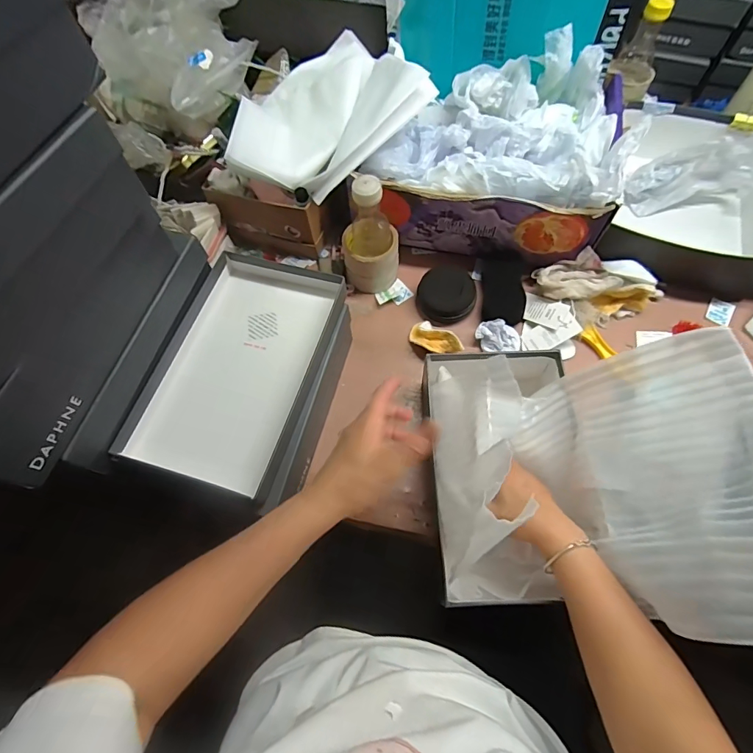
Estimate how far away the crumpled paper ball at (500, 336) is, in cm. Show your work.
Opposite edges: (474, 336), (520, 336)
Actual size ≈ 7.0 cm
Apparent size = 520 − 474 = 46 px
Focal length ≈ 420 px
Distance from the camera = focal length × actual size ÷ apparent size = 420 × 7.0 ÷ 46 = 63.9 cm
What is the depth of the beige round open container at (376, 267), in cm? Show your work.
Opposite edges: (389, 225), (389, 288)
Actual size ≈ 10.2 cm
Apparent size = 288 − 225 = 63 px
Distance from the camera = focal length × actual size ÷ apparent size = 420 × 10.2 ÷ 63 = 68.0 cm
